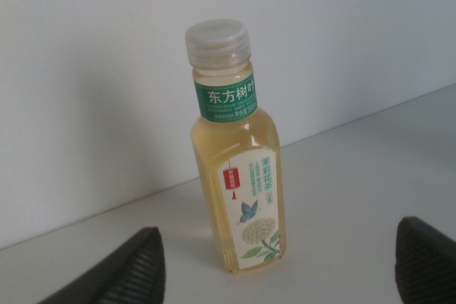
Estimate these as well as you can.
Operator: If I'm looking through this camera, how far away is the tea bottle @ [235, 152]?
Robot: 25.3 centimeters
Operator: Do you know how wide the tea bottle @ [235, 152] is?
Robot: 6.0 centimeters
